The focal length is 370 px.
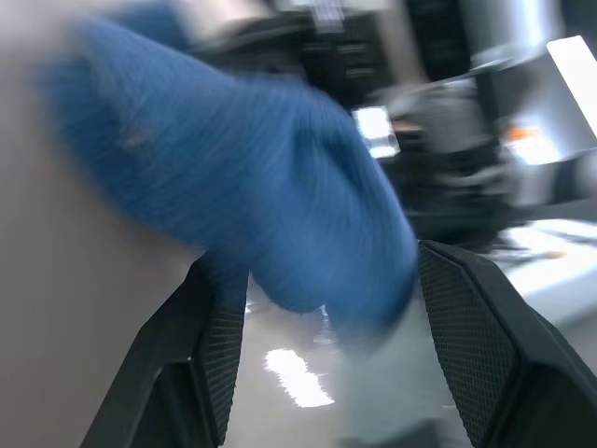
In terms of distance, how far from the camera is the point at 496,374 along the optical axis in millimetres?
62

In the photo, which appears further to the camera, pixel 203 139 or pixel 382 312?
pixel 382 312

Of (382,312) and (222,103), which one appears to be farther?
(382,312)

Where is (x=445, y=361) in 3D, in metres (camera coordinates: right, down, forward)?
(0.031, 0.029, 0.077)

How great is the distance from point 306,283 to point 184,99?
0.131 feet

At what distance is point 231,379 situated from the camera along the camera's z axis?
0.08 meters

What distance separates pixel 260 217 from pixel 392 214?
0.115 ft

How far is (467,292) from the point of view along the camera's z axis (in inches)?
2.82

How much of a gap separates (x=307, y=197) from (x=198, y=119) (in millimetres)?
24

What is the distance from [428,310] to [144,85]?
7.6 cm

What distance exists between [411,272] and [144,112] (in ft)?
0.21

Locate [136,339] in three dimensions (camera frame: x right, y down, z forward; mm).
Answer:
(-27, 19, 61)

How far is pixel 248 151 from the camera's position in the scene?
0.06 meters

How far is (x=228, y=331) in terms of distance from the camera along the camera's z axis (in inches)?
2.92

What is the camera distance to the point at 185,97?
0.07m

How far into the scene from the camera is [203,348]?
0.210 ft

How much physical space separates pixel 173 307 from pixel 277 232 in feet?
0.08

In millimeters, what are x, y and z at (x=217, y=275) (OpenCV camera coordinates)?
(-15, 9, 68)

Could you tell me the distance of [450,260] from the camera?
7.6cm

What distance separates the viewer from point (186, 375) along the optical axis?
0.202 feet
